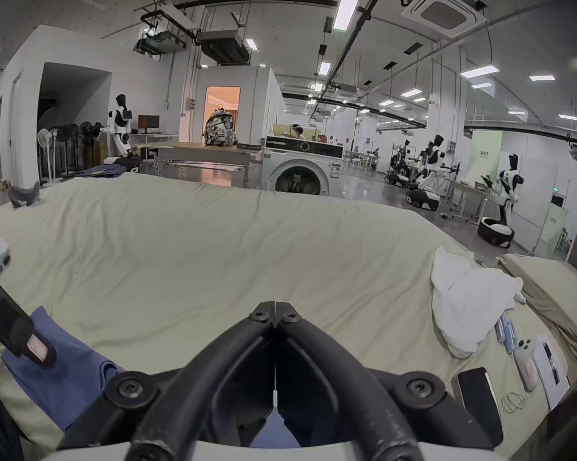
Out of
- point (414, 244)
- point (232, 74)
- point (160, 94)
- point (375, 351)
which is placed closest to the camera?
point (375, 351)

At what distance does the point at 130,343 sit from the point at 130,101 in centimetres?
608.8

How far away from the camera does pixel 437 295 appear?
1.215ft

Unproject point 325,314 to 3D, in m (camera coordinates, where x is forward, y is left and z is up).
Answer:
(0.342, -0.065, -0.146)

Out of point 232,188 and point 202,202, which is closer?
point 202,202

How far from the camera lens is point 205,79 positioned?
5057 millimetres

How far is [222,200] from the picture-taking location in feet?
2.557

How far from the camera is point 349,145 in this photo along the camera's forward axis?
6963 mm

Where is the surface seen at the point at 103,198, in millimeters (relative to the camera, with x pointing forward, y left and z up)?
(594, 725, 111)

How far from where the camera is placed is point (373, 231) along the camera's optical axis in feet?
2.257

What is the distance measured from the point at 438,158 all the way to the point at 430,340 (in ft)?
14.300

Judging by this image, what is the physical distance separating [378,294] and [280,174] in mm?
1294

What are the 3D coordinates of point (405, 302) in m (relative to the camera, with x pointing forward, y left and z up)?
(0.374, -0.241, -0.151)

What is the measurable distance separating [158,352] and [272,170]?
1.432m

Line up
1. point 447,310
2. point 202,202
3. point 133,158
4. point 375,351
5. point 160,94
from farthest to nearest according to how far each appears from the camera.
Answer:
point 160,94, point 133,158, point 202,202, point 447,310, point 375,351

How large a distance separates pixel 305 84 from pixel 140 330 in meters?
8.441

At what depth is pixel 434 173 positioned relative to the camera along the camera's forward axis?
352.5 cm

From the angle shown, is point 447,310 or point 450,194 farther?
point 450,194

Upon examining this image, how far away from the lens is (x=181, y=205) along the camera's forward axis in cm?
66.9

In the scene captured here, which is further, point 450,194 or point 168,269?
point 450,194

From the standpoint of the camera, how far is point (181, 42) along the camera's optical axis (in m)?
3.594

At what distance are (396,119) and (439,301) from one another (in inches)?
317.36

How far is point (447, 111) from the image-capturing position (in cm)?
448.1
